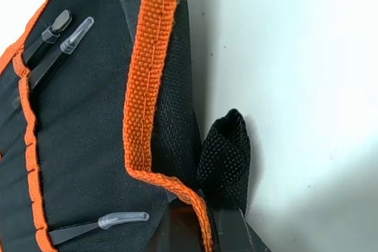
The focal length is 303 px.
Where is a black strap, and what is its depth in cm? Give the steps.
Location: (226, 161)
Endpoints: (202, 156), (249, 161)
Apparent span = √((249 - 202)² + (161 - 156)²) = 47 px
Real span ≈ 1.4 cm
Depth = focal length · real span / apparent span = 303 · 1.4 / 47 = 9.0 cm
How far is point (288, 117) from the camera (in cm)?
8.7
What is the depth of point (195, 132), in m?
0.095
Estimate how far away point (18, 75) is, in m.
0.189
